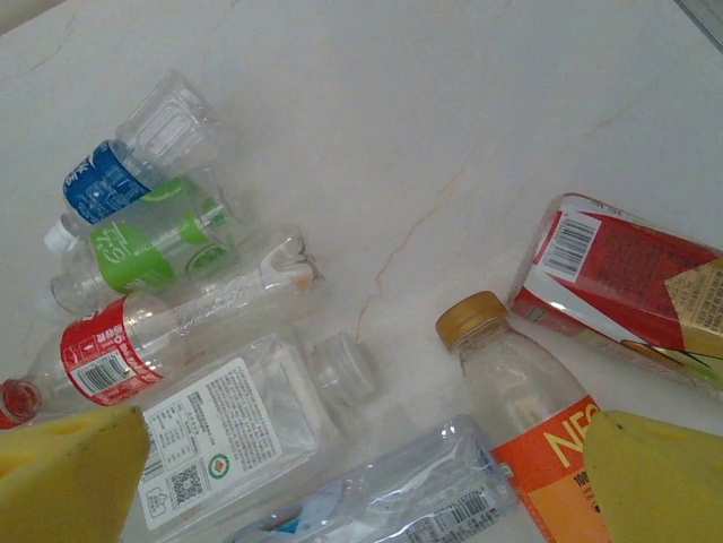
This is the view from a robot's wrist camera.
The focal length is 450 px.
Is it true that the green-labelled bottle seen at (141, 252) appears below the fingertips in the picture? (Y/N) N.
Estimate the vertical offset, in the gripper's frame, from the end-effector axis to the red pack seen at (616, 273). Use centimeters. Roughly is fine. 2 down
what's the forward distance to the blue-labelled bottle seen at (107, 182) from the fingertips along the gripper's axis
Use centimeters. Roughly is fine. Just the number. 23
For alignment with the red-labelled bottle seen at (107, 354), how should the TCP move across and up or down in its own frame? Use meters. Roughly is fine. 0.15 to the left, 0.09 down
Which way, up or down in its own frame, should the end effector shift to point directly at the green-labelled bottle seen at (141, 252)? down
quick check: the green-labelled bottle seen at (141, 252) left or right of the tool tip left
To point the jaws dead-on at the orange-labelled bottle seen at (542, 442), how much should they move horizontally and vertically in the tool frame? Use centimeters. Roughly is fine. 8 to the right, 9 down
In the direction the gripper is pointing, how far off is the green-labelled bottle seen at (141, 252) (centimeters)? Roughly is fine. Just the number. 19
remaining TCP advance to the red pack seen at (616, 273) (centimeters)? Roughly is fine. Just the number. 12
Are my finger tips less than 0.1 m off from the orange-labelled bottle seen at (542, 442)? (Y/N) N.
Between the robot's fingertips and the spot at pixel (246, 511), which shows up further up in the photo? The robot's fingertips.
